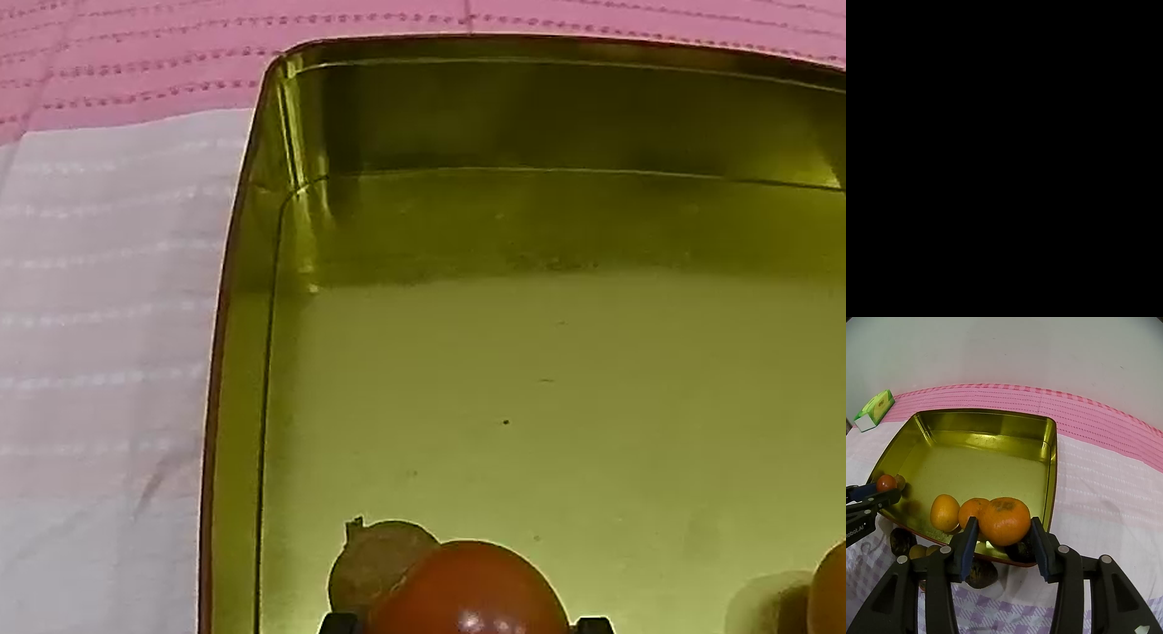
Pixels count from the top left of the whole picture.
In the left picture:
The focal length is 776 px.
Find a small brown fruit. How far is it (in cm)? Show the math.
Position in the image: (378, 559)
Endpoints: (328, 597), (407, 523)
Size in the image = √((407 − 328)² + (597 − 523)²) = 108 px
Actual size ≈ 2.1 cm
Distance from the camera = focal length × actual size ÷ size in the image = 776 × 2.1 ÷ 108 = 15.1 cm
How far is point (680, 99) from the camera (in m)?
0.195
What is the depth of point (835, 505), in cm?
17.6
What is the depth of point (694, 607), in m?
0.163
